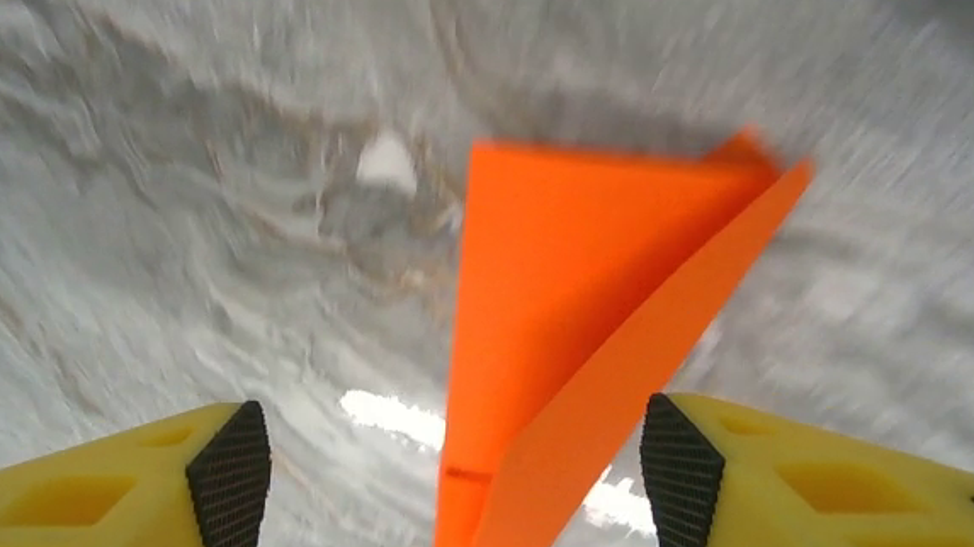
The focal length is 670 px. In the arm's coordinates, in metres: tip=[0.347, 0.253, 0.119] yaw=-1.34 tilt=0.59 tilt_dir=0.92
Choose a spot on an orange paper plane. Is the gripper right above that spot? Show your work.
Orange paper plane: pixel (602, 262)
Going straight down, the gripper lands at: (585, 309)
Error right in the image ~ 0.005 m
Error up in the image ~ 0.013 m
Image right, in the arm's axes = (cos(yaw), sin(yaw)) = (cos(-1.34), sin(-1.34)) = (0.229, -0.973)
Image up, in the arm's axes = (-sin(yaw), cos(yaw)) = (0.973, 0.229)
Move = error right * image right + error up * image up = 0.005 * (0.229, -0.973) + 0.013 * (0.973, 0.229) = (0.014, -0.002) m
Goal = tip + move = (0.347, 0.253) + (0.014, -0.002) = (0.361, 0.251) m
Distance to move = sqrt(0.014**2 + (-0.002)**2) = 0.014 m
Lined up (within 0.02 m)? 0.014 < 0.02, so yes
